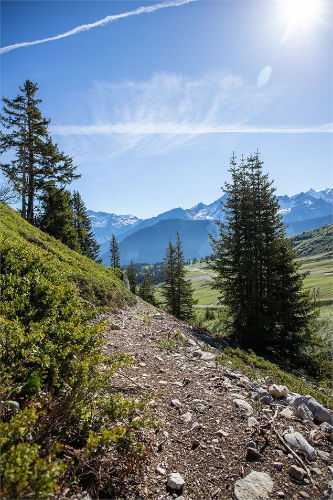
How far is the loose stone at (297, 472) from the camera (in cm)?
335.7
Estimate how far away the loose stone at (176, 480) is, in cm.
306.2
